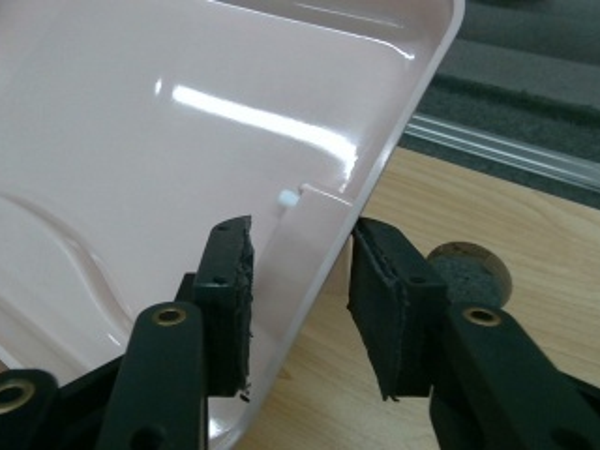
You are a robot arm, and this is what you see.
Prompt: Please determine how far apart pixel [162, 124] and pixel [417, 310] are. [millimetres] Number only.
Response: 133

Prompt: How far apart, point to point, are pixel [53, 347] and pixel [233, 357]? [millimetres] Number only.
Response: 89

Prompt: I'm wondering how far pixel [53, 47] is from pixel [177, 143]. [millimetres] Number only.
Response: 85

